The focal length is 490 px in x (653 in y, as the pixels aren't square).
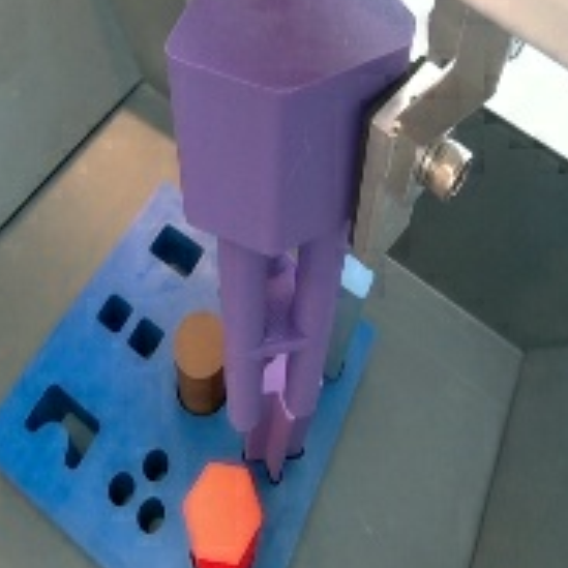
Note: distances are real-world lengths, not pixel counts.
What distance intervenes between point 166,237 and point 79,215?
113 mm

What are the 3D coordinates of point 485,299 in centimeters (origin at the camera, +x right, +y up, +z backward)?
(20.2, -1.1, -48.7)

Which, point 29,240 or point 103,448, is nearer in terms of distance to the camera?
point 103,448

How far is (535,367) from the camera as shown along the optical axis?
47.0 centimetres

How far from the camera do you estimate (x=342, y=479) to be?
16.66 inches

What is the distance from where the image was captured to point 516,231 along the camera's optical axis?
441 mm

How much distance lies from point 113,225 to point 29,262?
0.084 meters

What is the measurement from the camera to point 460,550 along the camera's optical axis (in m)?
0.411

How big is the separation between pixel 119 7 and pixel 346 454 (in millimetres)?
450

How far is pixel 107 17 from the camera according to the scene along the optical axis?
0.552m

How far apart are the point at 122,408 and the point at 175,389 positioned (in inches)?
1.62

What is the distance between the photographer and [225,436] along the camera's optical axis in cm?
37.7

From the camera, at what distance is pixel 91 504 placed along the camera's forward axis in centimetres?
34.6

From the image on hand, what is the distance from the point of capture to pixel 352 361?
413mm

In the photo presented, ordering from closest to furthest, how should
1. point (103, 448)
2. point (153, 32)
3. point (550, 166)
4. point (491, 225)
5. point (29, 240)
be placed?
point (103, 448) → point (550, 166) → point (491, 225) → point (29, 240) → point (153, 32)

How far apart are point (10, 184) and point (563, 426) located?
54.7 cm

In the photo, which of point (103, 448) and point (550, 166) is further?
point (550, 166)

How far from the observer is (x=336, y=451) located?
1.419ft

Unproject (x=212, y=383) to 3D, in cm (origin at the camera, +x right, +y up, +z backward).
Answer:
(-5.1, -5.3, -34.9)

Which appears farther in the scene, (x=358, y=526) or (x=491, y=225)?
(x=491, y=225)

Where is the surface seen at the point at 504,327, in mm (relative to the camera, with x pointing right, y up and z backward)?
(222, -33, -491)

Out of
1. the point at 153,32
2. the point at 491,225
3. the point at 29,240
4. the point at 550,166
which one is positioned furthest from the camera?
the point at 153,32

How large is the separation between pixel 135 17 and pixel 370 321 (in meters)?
0.373
